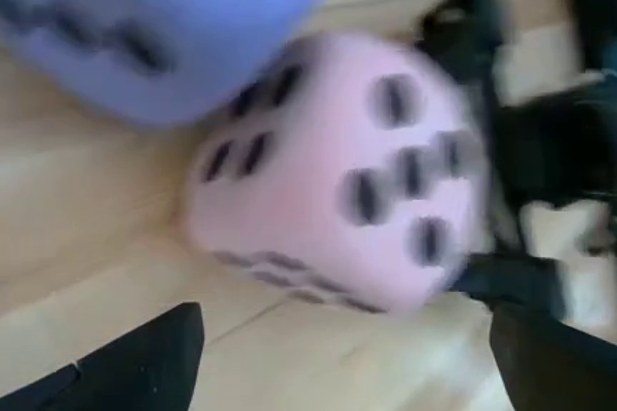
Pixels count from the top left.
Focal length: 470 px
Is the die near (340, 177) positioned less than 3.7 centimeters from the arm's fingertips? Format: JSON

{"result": false}

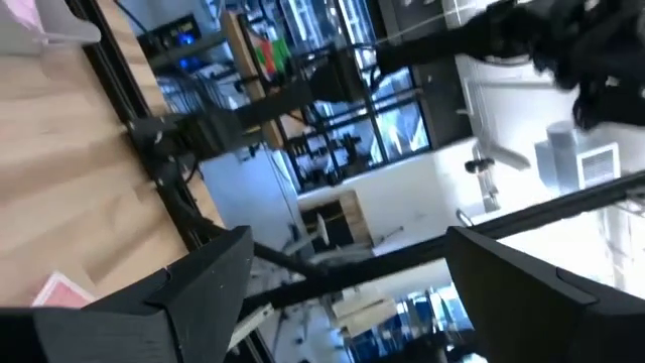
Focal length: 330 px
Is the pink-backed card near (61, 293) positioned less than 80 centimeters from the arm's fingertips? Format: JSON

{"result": true}

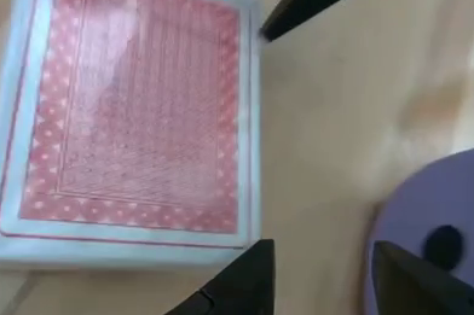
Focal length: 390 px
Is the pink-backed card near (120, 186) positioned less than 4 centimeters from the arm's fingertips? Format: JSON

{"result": false}

